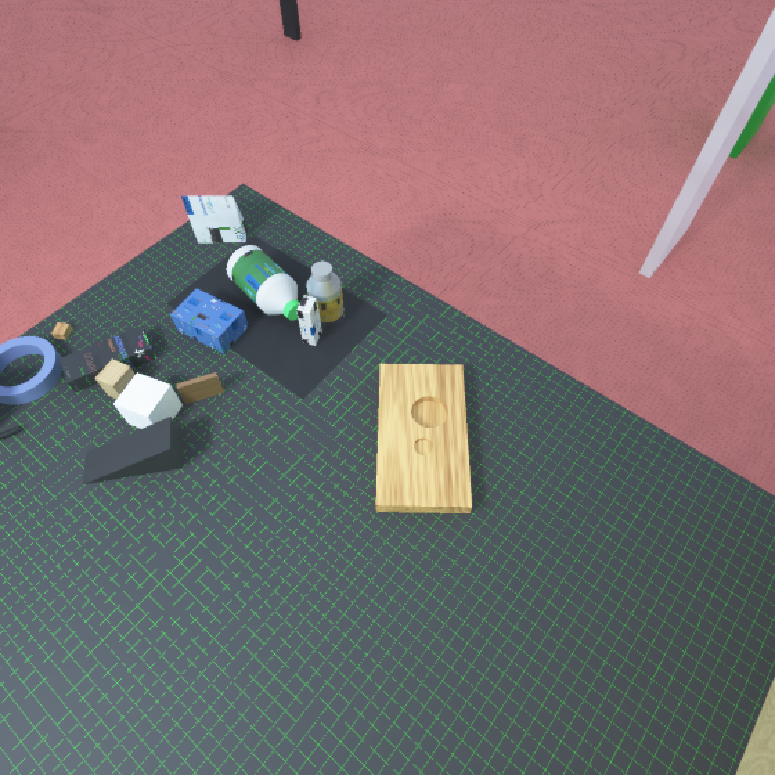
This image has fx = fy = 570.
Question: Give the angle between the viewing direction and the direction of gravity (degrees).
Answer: ~33 degrees.

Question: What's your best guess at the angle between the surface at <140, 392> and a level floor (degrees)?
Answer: ~0 degrees.

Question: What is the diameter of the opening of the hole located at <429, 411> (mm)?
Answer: ~51 millimetres.

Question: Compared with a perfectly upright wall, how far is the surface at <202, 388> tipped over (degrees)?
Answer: ~1 degree.

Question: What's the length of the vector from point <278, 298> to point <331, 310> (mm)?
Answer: ~82 millimetres.

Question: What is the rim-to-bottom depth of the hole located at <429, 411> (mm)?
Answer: ~14 millimetres.

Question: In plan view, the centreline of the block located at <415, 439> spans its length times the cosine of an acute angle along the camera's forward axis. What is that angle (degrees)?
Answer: ~1 degree.

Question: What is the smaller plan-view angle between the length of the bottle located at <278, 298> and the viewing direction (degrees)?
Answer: ~41 degrees.

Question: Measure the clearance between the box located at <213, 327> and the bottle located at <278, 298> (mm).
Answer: ~25 millimetres.

